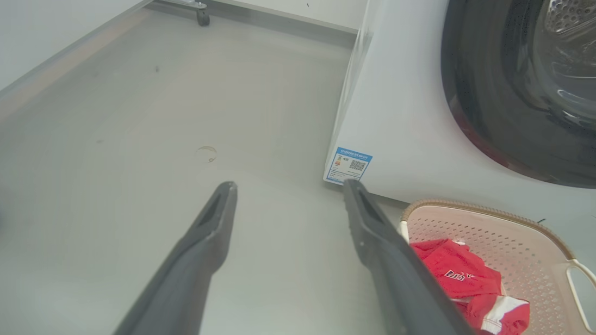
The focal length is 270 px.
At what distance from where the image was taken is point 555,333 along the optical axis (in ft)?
1.26

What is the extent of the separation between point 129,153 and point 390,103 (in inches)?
22.78

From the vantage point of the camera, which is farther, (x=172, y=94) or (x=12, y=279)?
(x=172, y=94)

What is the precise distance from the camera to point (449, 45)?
0.30 meters

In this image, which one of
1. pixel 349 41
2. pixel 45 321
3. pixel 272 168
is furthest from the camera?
pixel 349 41

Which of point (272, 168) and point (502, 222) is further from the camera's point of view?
point (272, 168)

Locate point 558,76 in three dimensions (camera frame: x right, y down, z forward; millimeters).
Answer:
(323, -113, 318)

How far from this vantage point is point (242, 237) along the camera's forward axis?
51.9cm

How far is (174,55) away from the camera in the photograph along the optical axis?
2.882ft

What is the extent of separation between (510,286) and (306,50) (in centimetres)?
90.9

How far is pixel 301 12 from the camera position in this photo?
0.94 m

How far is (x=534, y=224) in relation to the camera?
429mm

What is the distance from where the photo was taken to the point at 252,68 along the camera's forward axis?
2.888 ft

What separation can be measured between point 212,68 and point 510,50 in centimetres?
78.9

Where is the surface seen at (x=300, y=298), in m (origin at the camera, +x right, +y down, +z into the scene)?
(0.005, 0.231, 0.461)

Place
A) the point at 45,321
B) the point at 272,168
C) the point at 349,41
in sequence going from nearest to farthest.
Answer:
the point at 45,321
the point at 272,168
the point at 349,41

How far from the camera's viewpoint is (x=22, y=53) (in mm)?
624

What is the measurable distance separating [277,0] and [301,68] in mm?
270

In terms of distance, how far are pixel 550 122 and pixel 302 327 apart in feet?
1.52

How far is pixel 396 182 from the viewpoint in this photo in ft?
1.75

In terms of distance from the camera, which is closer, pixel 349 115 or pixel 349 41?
pixel 349 115

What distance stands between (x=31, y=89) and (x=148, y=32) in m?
0.43

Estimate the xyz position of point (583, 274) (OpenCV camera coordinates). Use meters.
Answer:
(0.435, 0.163, 0.382)
